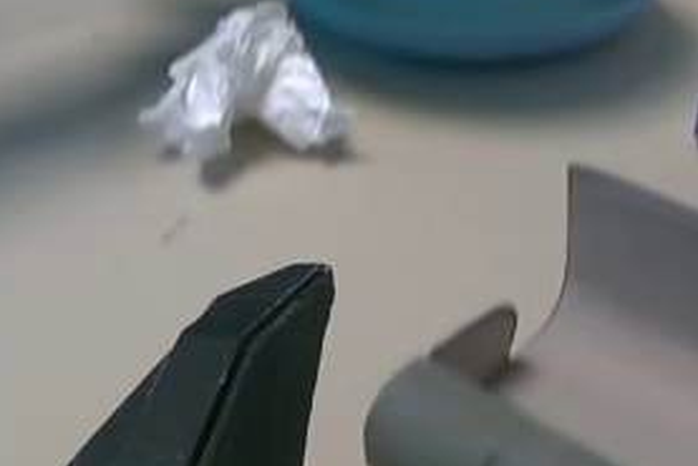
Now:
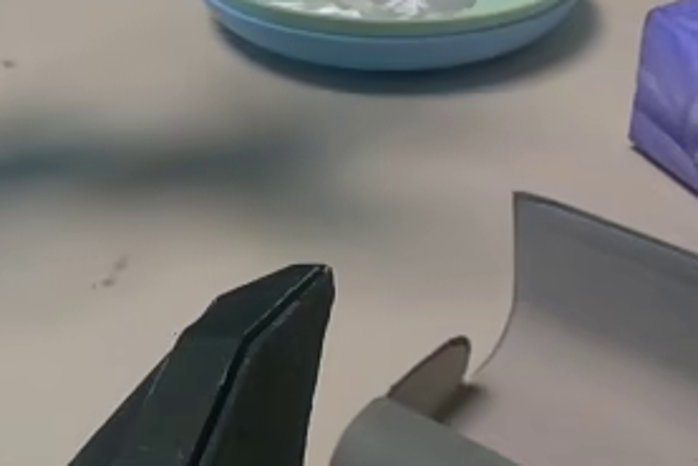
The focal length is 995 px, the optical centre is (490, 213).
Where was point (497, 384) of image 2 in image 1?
[544, 362]
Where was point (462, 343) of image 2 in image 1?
[509, 314]
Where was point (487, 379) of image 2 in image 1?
[534, 356]
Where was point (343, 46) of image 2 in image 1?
[415, 31]
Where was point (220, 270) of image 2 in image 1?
[278, 236]
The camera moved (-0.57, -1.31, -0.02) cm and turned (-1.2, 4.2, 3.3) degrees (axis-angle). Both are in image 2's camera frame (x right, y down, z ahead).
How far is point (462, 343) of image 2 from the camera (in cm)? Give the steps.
In image 1: (509, 314)
Lens distortion: small
With the camera's turn undone = (509, 314) rotated by (1.2, -4.2, -3.3) degrees = (441, 294)
Shift in y = 294 − 343 = -49 px
Pixels from centre = 294 − 213 = 81 px
Depth = (focal length × move down − pixels from centre × move ahead) / shift = (995 × (-1.31) − 81 × (-0.02)) / (-49) = (-1303.45 − (-1.62)) / (-49) = -1301.83 / (-49) = 26.6 cm
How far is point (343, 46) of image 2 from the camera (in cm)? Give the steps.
In image 1: (415, 31)
Lens distortion: small
With the camera's turn undone = (415, 31) rotated by (1.2, -4.2, -3.3) degrees = (330, 15)
Shift in y = 15 − 46 = -31 px
Pixels from centre = 15 − 213 = -198 px
Depth = (focal length × move down − pixels from centre × move ahead) / shift = (995 × (-1.31) − (-198) × (-0.02)) / (-31) = (-1303.45 − 3.96) / (-31) = -1307.41 / (-31) = 42.2 cm
